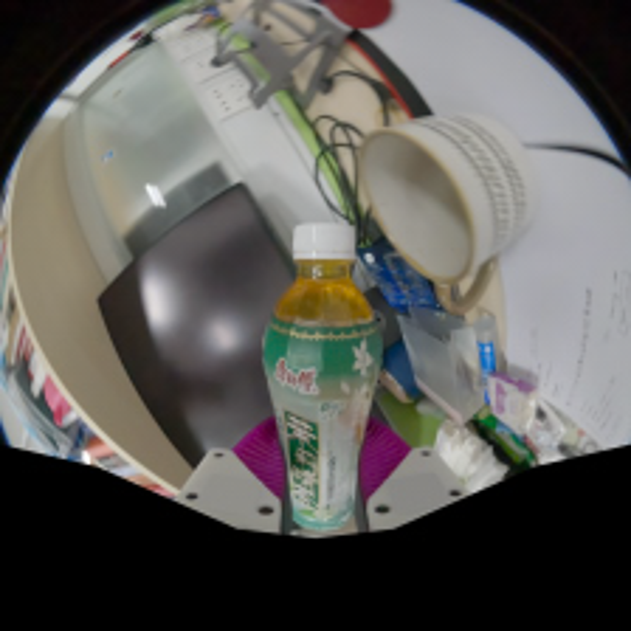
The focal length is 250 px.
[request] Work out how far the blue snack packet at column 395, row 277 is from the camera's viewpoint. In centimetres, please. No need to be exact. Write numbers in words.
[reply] Thirty centimetres.
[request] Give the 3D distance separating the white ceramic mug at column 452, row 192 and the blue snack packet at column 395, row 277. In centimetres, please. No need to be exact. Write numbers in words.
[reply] Sixteen centimetres.
